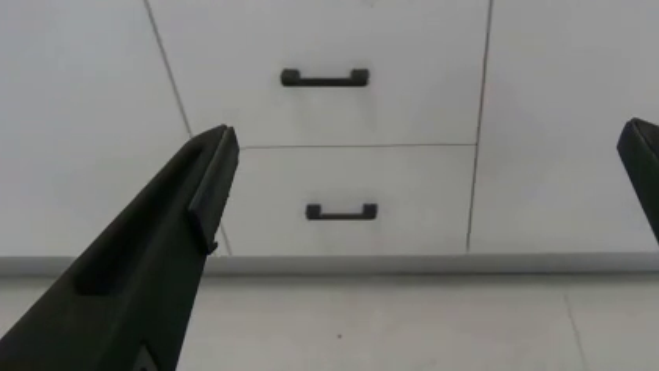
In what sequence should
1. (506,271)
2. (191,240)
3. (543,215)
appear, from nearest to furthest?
1. (191,240)
2. (543,215)
3. (506,271)

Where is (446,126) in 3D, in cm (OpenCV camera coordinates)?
(15.1, -7.6, 64.9)

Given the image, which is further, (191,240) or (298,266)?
(298,266)

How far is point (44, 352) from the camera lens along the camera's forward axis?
0.247ft

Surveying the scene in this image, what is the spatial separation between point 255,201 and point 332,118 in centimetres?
18.9

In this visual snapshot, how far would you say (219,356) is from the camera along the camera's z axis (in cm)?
85.1

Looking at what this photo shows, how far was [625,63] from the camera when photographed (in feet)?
1.850

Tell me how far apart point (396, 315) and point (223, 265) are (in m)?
0.313

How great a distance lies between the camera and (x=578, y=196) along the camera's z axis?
702 millimetres

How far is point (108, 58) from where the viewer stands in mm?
649

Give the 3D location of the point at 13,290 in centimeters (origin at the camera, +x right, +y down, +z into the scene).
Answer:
(-56.3, 18.8, 101.0)

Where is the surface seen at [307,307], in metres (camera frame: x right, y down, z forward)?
(-0.034, 0.207, 0.891)

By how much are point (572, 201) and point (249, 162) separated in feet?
1.510

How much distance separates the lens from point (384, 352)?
813 millimetres

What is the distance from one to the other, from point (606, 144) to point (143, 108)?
0.604 metres

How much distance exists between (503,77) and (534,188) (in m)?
0.190

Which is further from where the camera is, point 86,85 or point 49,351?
point 86,85

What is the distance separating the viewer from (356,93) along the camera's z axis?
63.3cm

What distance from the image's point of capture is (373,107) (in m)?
0.644

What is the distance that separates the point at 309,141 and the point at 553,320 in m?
0.496

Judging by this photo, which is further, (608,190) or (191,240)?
(608,190)

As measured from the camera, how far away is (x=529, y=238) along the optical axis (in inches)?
30.16

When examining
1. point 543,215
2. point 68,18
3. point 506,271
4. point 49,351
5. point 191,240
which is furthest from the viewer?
point 506,271
